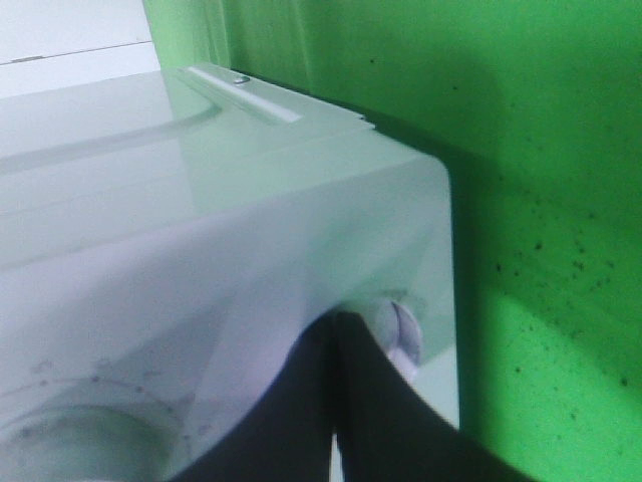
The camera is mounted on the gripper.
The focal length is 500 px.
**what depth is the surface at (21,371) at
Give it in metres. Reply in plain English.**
Looking through the camera, the surface at (21,371) is about 0.086 m away.

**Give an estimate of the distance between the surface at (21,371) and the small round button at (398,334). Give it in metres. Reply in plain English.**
The real-world distance between the surface at (21,371) and the small round button at (398,334) is approximately 0.074 m.

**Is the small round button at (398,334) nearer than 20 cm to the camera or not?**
yes

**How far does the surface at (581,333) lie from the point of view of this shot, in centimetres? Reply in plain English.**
The surface at (581,333) is at a depth of 10.2 cm.

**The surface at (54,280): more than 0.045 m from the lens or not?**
yes

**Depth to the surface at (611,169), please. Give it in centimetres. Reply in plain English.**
Looking through the camera, the surface at (611,169) is about 8.6 cm away.

